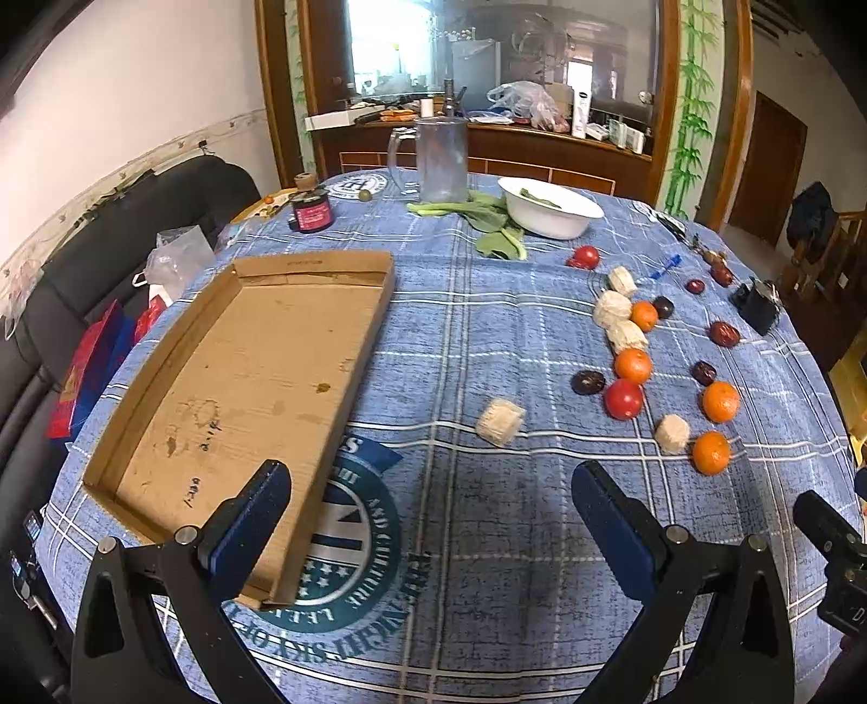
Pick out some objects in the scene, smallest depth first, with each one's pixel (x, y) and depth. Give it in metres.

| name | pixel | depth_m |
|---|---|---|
| beige cube | [502, 419] | 0.201 |
| red tomato | [623, 399] | 0.208 |
| orange fruit | [634, 365] | 0.231 |
| cardboard box | [268, 361] | 0.266 |
| orange fruit | [644, 313] | 0.276 |
| red tomato | [587, 257] | 0.351 |
| white bowl | [569, 222] | 0.372 |
| clear plastic pitcher | [442, 142] | 0.399 |
| green leafy vegetable | [487, 214] | 0.423 |
| clear plastic bag | [180, 255] | 0.599 |
| clear plastic bag | [529, 99] | 0.741 |
| clear plastic bag | [232, 233] | 0.880 |

